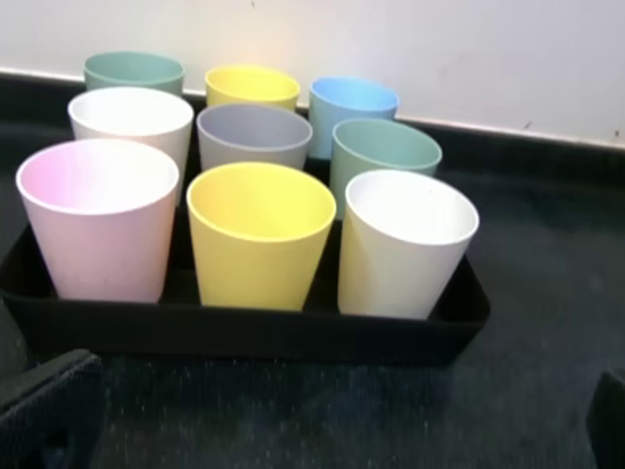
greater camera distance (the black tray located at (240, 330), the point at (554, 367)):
The point at (554, 367).
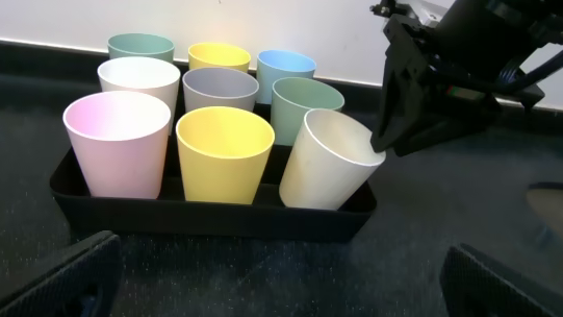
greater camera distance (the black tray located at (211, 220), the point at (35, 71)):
The point at (35, 71).
